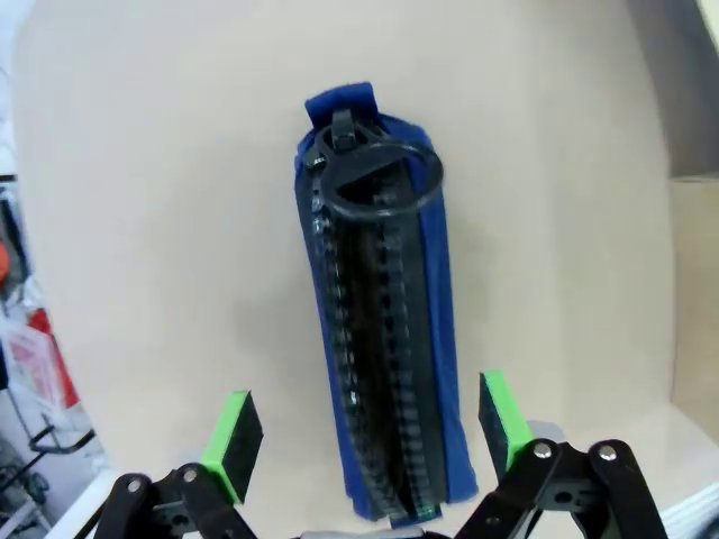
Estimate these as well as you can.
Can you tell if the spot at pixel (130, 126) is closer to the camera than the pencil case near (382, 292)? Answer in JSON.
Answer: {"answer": false}
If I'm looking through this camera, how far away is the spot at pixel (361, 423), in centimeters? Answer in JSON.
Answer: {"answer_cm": 15.2}
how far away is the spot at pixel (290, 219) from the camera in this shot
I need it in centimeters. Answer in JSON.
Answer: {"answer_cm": 24.2}
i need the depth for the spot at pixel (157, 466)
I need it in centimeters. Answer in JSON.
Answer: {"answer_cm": 28.6}
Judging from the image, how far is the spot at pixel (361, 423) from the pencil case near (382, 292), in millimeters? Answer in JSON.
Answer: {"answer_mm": 53}
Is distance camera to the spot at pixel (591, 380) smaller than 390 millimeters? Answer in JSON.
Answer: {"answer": true}
